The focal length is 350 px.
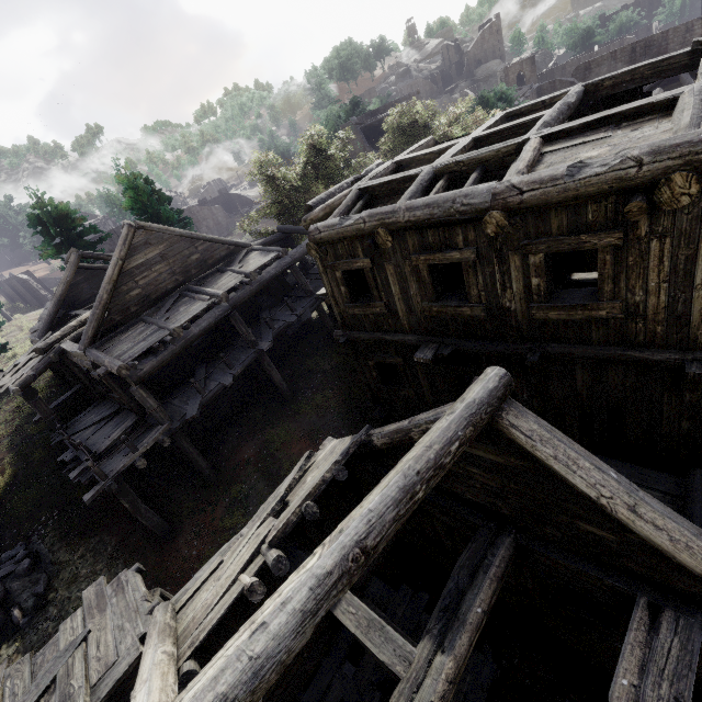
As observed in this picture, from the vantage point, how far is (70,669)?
6473mm

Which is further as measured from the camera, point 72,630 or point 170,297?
point 170,297

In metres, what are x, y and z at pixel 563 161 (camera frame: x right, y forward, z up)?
(3.45, 5.71, 3.08)

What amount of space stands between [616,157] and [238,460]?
48.8ft

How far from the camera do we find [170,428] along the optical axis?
496 inches

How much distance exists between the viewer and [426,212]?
631cm

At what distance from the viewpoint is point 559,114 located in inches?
300

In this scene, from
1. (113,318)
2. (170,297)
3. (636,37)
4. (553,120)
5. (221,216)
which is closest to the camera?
(553,120)

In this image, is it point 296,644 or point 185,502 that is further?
point 185,502

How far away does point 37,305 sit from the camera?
46.4 metres

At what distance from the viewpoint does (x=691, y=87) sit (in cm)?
508

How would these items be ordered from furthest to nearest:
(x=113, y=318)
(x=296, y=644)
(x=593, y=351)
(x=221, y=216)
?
(x=221, y=216) > (x=113, y=318) > (x=593, y=351) > (x=296, y=644)

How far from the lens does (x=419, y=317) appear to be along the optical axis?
314 inches

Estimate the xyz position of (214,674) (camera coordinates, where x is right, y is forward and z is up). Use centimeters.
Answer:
(-101, 261, -240)

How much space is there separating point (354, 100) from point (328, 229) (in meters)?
37.9

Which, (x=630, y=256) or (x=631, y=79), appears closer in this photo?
(x=630, y=256)

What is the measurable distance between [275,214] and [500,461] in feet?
62.4

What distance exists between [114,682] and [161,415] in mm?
7864

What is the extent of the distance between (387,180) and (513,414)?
667 centimetres

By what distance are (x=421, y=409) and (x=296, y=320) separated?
8.41 m

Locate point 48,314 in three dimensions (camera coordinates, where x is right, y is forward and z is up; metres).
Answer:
(-16.45, 19.11, 2.00)

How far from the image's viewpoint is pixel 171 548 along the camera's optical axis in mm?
12547

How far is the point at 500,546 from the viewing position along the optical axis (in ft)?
18.3
